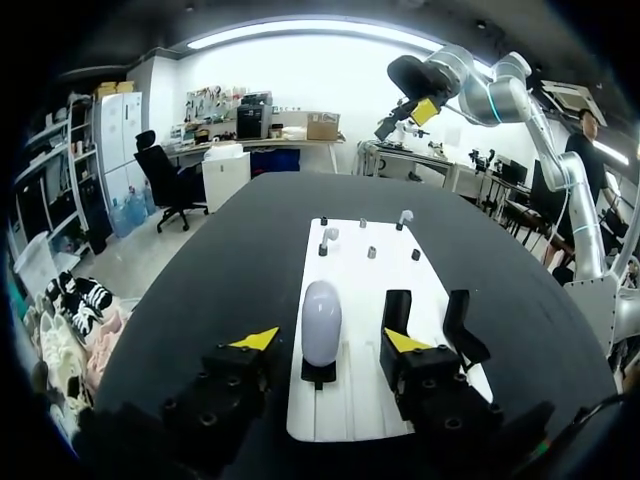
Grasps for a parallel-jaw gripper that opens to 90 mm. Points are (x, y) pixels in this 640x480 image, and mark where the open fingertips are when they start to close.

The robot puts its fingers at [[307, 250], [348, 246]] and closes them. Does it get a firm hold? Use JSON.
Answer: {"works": true}

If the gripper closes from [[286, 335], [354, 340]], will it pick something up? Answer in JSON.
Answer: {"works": true}

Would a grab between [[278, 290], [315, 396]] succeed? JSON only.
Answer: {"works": false, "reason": "slips"}

